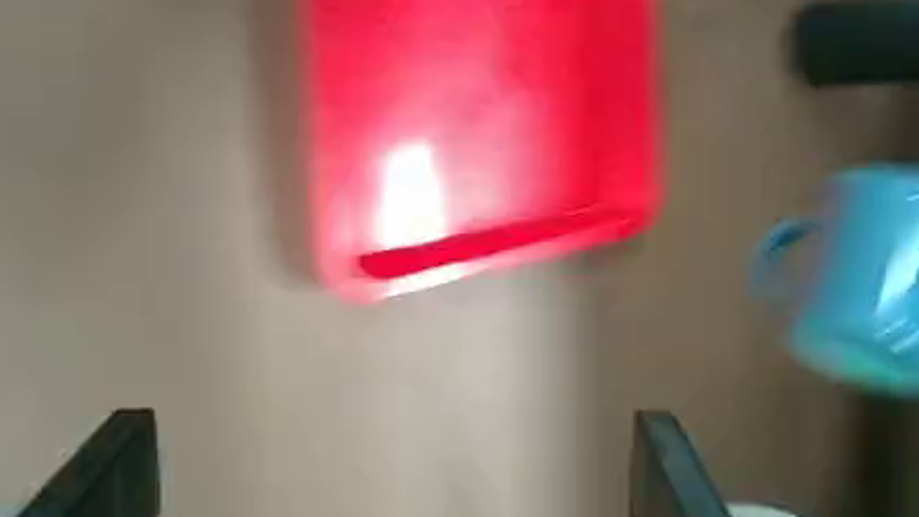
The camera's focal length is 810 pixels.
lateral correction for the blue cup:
right
